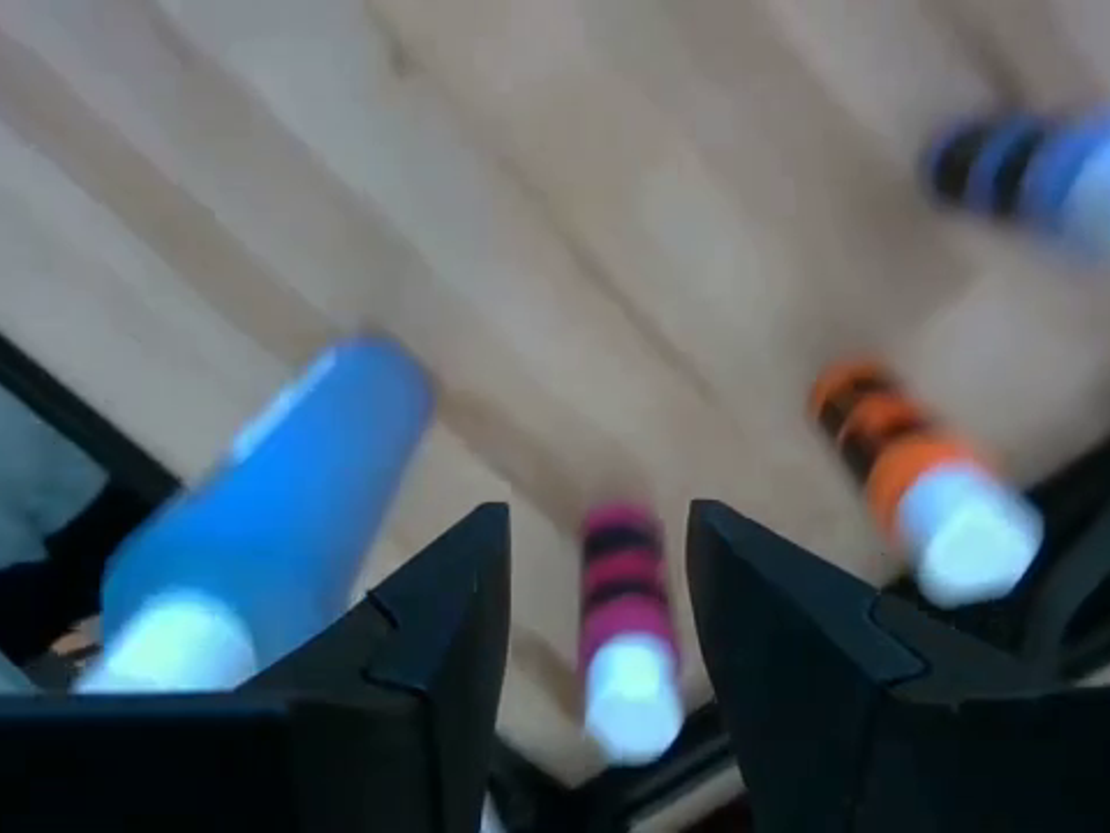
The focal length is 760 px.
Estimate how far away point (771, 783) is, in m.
0.079
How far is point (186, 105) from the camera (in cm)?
25.0
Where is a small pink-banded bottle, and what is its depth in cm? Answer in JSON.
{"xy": [618, 614], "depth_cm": 23.8}
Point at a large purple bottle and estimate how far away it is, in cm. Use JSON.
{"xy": [262, 510], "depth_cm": 17.2}
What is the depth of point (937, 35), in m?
0.226
